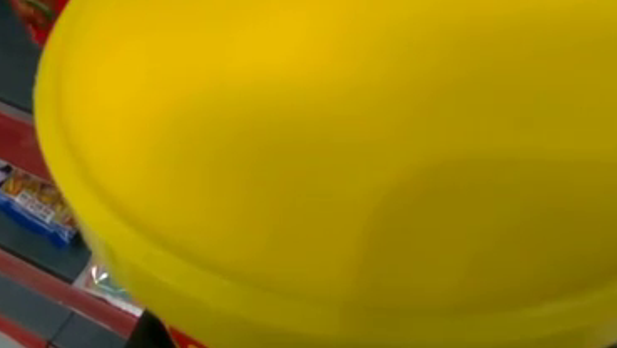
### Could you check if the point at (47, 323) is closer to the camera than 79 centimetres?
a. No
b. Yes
a

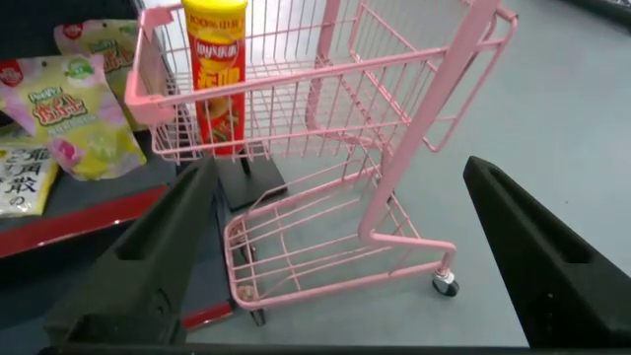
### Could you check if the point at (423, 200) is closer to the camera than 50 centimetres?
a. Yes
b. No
b

